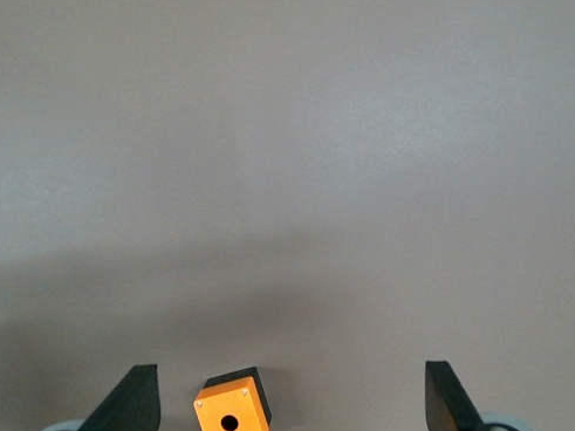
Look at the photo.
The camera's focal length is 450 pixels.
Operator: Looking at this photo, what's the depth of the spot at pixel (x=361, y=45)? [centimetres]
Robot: About 56.4 cm
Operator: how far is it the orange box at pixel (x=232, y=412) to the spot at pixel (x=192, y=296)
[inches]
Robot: About 6.1 in
